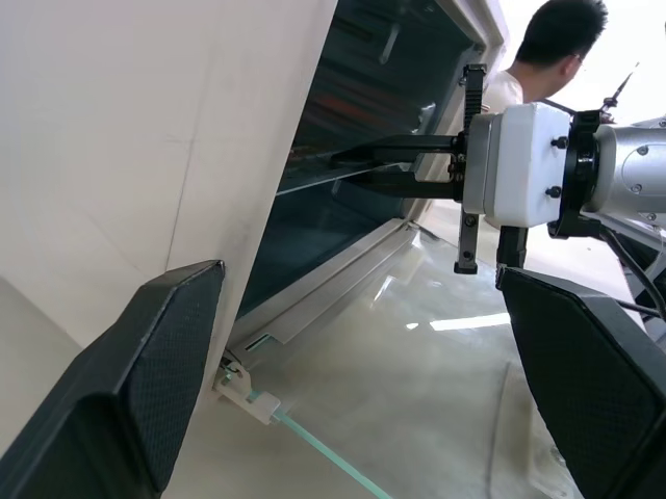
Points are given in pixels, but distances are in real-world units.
- distance from point x=375, y=327 to point x=382, y=391: 2 inches
- depth reading for point x=382, y=391: 8 inches
- camera proximity point x=410, y=246 vs point x=449, y=396: point x=449, y=396
- point x=348, y=338 z distance from camera: 9 inches
